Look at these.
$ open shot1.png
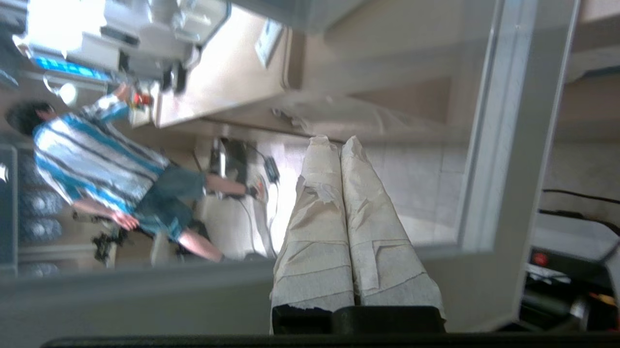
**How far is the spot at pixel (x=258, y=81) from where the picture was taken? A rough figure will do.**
79 cm

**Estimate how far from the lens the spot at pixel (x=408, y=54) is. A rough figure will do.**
40 cm

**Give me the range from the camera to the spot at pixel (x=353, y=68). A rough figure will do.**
49 cm

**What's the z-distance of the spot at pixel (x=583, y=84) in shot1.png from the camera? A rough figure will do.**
63 cm

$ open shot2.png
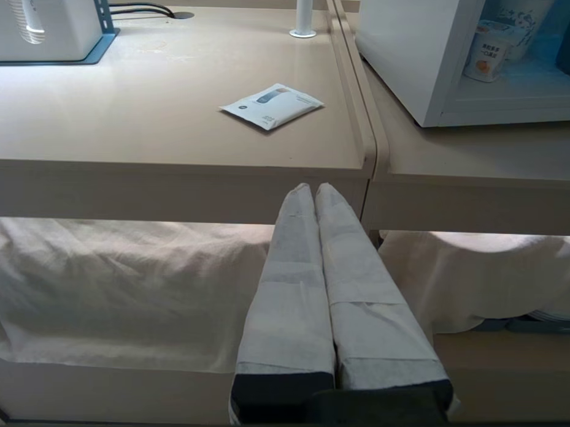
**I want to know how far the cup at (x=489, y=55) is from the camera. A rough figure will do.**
52 cm

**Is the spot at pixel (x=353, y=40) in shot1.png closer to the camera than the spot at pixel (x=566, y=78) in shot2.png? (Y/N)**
Y

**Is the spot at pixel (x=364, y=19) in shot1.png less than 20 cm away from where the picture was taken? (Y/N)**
N

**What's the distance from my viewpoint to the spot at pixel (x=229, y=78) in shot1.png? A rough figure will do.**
98 cm

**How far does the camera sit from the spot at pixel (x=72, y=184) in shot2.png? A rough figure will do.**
50 cm

